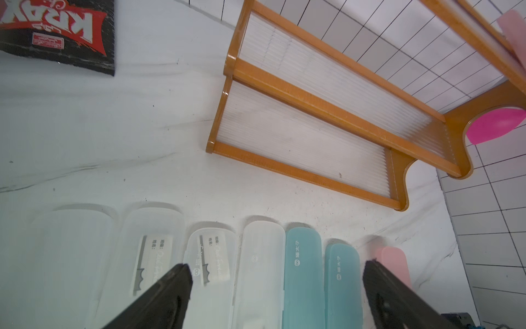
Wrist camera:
- Tell me the along-axis distance from the gripper's tips to the teal case seen at (x=304, y=307).
- approximately 11.2cm
- Gripper-to-teal case seen at (x=304, y=307) alignment offset, please.
- right by 5.6cm and down by 25.2cm
